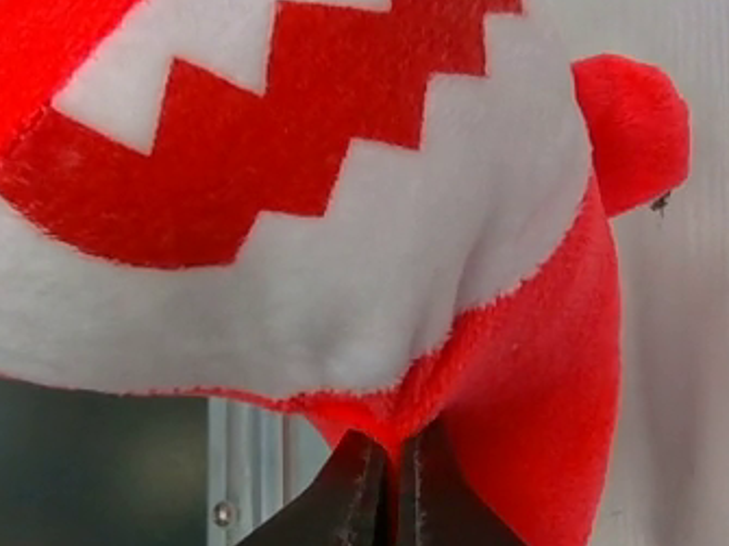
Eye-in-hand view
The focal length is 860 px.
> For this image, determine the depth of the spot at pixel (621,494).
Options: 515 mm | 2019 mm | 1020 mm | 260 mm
260 mm
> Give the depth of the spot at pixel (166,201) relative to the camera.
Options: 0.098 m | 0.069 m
0.098 m
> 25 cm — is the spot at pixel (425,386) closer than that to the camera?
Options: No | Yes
Yes
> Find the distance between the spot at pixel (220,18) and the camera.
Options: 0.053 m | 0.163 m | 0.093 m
0.093 m
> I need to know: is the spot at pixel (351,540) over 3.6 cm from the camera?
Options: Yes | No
Yes
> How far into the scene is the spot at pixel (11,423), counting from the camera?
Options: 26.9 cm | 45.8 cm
45.8 cm
